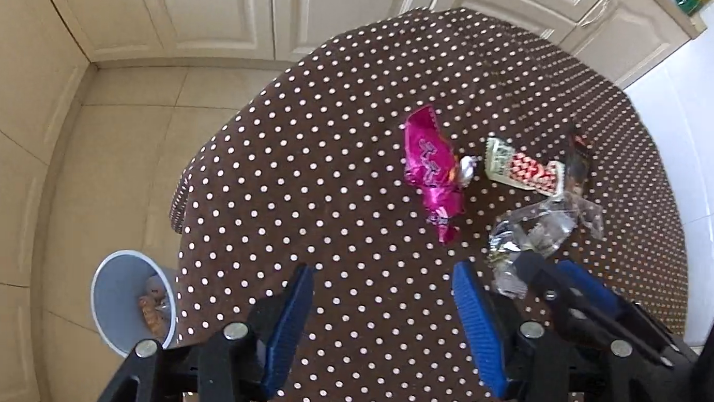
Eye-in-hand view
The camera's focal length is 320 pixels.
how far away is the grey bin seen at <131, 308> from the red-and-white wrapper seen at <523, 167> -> About 0.926 meters.
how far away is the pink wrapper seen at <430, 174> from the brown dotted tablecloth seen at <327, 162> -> About 0.070 meters.
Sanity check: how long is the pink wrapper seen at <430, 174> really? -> About 0.068 meters.
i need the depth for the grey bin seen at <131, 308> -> About 0.602 meters.
